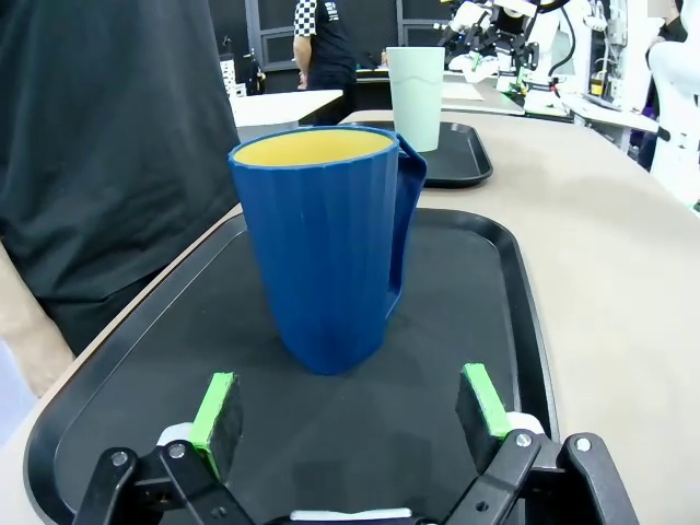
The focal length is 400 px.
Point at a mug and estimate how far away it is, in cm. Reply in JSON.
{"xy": [327, 247], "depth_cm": 16.9}
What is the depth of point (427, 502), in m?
0.144
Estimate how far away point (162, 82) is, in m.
0.350
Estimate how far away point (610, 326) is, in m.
0.227
